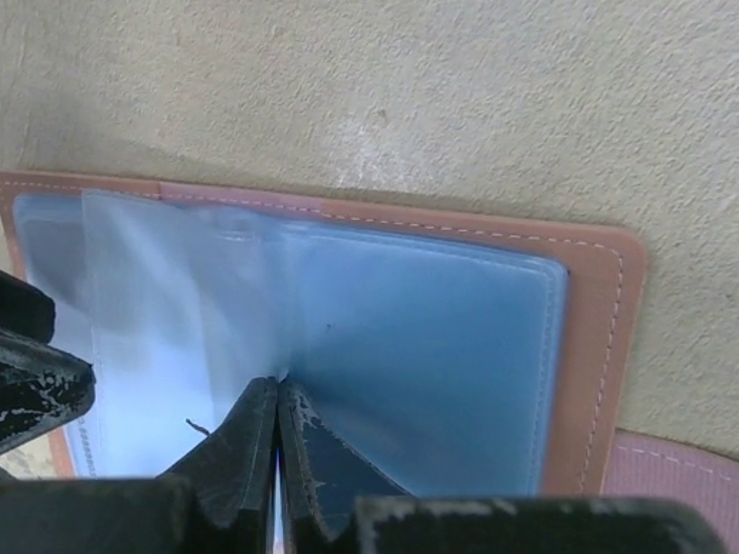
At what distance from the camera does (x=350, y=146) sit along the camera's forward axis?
0.404 feet

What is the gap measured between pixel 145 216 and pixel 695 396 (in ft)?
0.390

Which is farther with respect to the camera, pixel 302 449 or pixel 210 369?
pixel 210 369

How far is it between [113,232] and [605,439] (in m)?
0.118

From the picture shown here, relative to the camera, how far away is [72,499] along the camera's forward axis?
0.100 feet

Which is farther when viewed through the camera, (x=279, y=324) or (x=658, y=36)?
(x=279, y=324)

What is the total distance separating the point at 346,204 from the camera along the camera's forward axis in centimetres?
12.6

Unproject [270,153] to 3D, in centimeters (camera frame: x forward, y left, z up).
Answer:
(13.0, 2.1, 2.6)

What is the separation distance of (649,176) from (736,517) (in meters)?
0.065

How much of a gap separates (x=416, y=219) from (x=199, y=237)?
0.051 m

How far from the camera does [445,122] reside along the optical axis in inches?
4.54

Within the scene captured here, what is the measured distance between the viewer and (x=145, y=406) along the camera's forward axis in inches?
6.49

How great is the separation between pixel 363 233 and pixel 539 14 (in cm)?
4.9

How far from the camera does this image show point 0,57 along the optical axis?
0.486ft

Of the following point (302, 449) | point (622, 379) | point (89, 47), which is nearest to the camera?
point (302, 449)

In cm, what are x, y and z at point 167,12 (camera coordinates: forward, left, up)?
(12.7, 4.2, 5.6)

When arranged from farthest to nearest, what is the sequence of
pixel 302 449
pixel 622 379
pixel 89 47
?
pixel 89 47
pixel 622 379
pixel 302 449

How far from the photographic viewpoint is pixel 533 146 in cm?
11.1

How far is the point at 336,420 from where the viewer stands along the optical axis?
14.2 centimetres

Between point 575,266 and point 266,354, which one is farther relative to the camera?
point 266,354

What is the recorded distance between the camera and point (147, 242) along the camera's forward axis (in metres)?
0.145

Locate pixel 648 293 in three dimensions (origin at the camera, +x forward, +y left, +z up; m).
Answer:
(0.114, -0.048, -0.003)

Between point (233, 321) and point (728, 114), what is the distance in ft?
0.334
